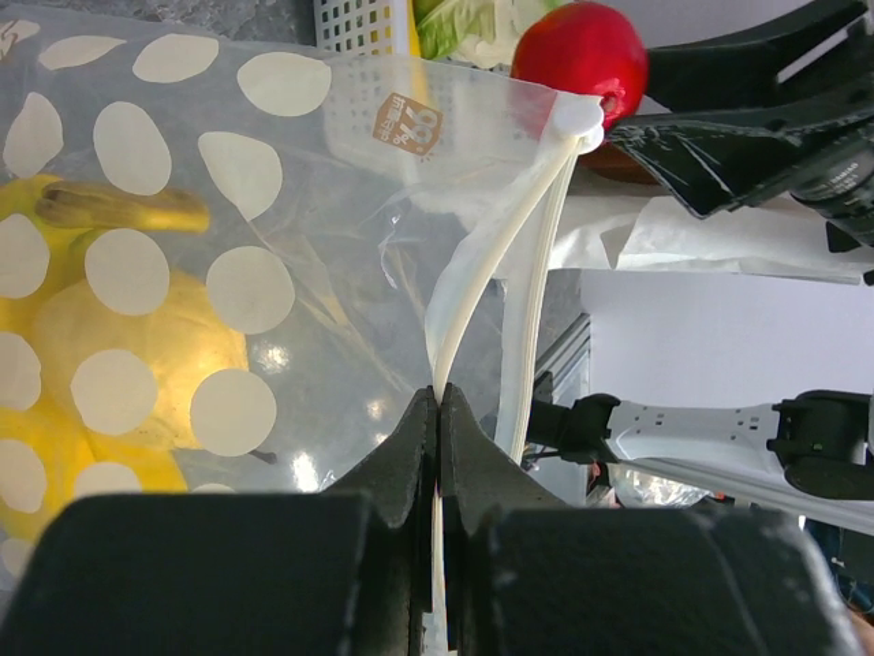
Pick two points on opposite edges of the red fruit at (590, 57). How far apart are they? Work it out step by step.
Physical size ~ 6.8 cm
Opposite edges: (532, 26), (645, 87)
Size in pixels = sqrt((645 - 532)**2 + (87 - 26)**2) = 128 px
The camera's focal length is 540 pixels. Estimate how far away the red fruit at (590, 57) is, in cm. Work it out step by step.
Distance from the camera = focal length * physical size / size in pixels = 540 * 6.8 / 128 = 28.7 cm
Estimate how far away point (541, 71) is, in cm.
27.5
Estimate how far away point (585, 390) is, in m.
1.054
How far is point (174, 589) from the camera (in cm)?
3.0
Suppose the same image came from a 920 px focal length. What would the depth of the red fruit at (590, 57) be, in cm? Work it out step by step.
Distance from the camera = focal length * physical size / size in pixels = 920 * 6.8 / 128 = 48.9 cm
